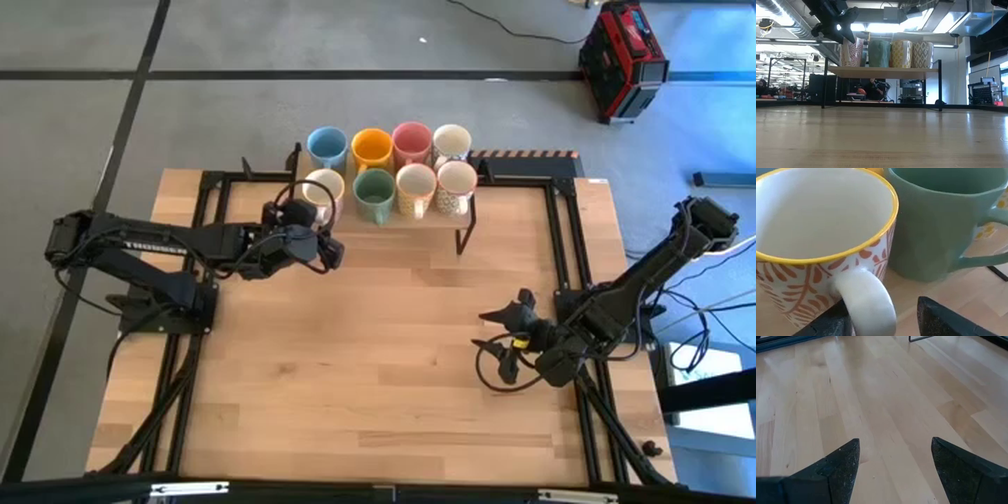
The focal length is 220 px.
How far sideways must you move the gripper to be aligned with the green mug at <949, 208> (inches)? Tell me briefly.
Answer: 1.7 inches right, more or less.
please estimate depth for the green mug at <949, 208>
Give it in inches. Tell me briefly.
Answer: It's about 5.5 inches away.
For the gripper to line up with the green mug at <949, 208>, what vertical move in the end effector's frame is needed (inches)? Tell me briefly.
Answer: Go 1.6 inches up.
